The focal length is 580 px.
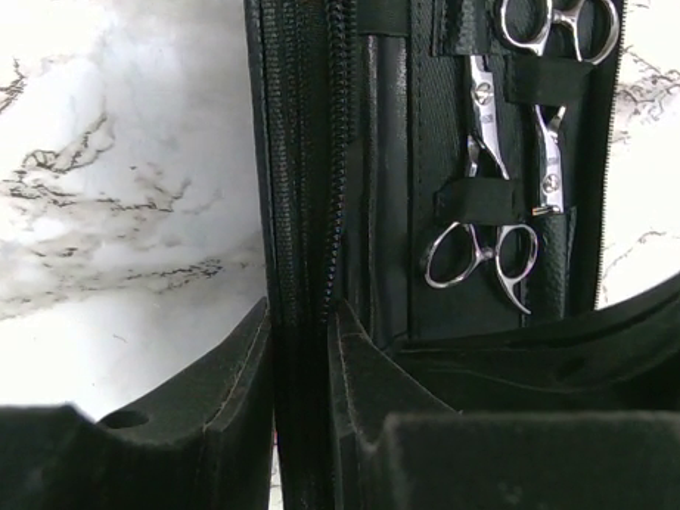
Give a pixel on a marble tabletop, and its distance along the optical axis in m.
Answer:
(46, 100), 0.164 m

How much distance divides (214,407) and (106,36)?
0.431 ft

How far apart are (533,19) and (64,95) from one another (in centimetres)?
17.1

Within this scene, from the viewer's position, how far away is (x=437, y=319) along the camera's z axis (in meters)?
0.240

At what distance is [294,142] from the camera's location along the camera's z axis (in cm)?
13.4

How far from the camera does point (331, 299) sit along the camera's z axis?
142 mm

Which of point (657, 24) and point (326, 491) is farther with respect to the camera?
point (657, 24)

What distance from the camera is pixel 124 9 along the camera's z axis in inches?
6.54

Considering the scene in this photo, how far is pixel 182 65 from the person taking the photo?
0.582 ft

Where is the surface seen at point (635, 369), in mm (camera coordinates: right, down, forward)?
(61, 24, 120)

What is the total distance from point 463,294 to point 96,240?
5.68 inches

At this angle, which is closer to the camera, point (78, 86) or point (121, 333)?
point (78, 86)

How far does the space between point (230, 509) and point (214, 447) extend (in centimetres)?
1.5

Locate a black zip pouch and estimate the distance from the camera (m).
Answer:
[399,174], 0.216 m

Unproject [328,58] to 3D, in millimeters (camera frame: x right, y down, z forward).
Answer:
(-3, -47, 136)

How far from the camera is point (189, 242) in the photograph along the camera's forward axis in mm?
194

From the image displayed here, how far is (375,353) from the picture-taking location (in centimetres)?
10.5

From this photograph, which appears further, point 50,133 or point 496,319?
point 496,319

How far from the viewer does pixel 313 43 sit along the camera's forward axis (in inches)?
5.29
